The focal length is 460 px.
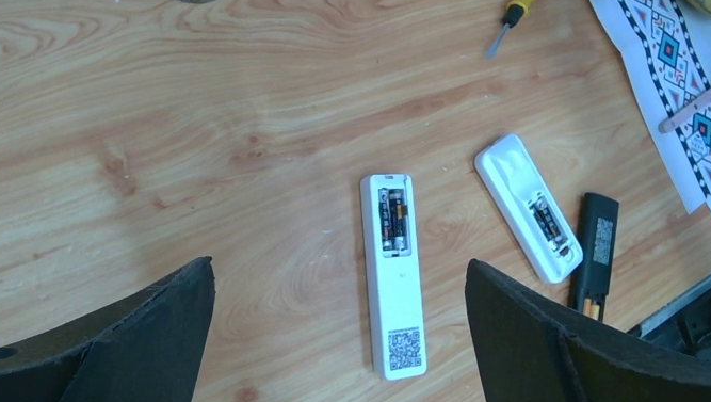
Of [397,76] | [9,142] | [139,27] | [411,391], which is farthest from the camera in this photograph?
[397,76]

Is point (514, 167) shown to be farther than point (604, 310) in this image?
No

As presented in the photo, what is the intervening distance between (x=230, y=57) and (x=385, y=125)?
0.128 m

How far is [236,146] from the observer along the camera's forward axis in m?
0.324

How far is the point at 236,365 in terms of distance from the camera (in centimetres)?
30.6

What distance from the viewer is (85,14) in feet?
0.974

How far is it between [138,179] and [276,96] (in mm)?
113

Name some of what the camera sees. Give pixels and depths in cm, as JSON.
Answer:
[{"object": "narrow black remote", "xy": [595, 245], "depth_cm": 42.1}, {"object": "thin dark-and-orange cylinder batteries", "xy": [394, 219], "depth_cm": 34.1}, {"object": "slim white plastic remote control", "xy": [392, 272], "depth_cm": 33.4}]

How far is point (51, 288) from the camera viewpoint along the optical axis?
0.271m

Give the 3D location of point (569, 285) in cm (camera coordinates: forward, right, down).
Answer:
(42.4, 19.6, 7.7)

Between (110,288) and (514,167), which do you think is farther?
(514,167)

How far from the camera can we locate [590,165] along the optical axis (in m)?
0.451

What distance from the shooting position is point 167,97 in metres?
0.311

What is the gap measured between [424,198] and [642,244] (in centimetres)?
25.2

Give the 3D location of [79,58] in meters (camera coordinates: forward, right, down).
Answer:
(0.292, -0.178, -0.092)

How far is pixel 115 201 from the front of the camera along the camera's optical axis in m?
0.290

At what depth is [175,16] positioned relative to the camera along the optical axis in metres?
0.319

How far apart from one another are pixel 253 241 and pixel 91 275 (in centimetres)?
10.3
